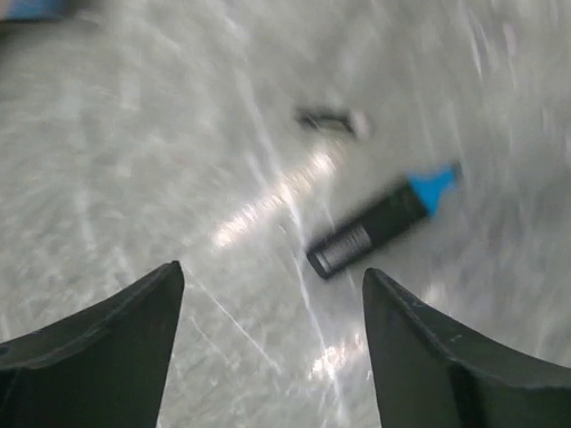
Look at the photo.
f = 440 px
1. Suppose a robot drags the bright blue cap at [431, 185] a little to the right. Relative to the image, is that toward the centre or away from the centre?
Away from the centre
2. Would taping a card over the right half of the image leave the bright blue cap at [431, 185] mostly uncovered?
No
